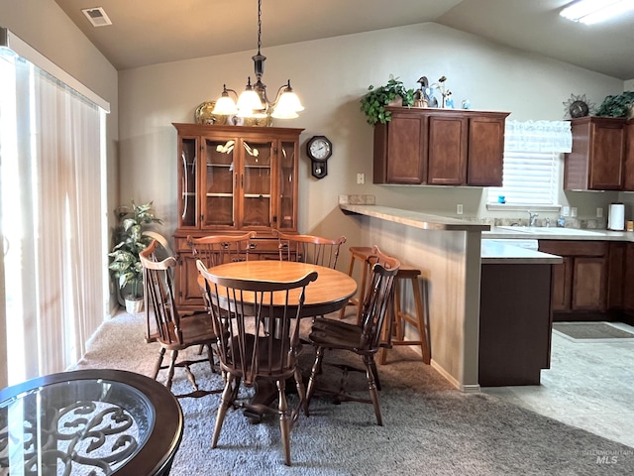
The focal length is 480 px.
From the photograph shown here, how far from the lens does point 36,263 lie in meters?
2.69

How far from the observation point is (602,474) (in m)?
2.15

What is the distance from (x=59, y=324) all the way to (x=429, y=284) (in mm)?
2498

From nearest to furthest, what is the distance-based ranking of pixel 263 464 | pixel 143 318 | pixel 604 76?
pixel 263 464, pixel 143 318, pixel 604 76

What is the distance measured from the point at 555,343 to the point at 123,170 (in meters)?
4.33

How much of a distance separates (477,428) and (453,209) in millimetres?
3130

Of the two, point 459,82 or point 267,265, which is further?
point 459,82

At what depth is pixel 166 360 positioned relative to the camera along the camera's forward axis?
343 cm

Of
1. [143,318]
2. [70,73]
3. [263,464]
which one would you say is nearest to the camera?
[263,464]

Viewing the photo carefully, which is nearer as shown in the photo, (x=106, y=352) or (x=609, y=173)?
(x=106, y=352)

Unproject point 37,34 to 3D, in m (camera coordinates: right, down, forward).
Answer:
(-1.55, -1.13, 2.65)

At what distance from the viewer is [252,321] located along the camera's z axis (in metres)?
4.56

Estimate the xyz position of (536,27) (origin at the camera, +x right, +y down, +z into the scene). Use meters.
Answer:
(2.10, -2.02, 4.59)

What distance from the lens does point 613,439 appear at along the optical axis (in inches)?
96.3

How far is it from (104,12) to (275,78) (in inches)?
78.8

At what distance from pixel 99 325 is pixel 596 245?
15.2 ft

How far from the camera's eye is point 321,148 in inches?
197

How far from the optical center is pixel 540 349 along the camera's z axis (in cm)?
310

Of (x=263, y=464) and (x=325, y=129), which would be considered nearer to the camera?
(x=263, y=464)

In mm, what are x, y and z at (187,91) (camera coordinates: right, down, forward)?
(-1306, -1476, 4840)

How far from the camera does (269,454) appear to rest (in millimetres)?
2270

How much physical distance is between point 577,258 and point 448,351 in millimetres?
2278

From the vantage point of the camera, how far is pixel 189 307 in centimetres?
455
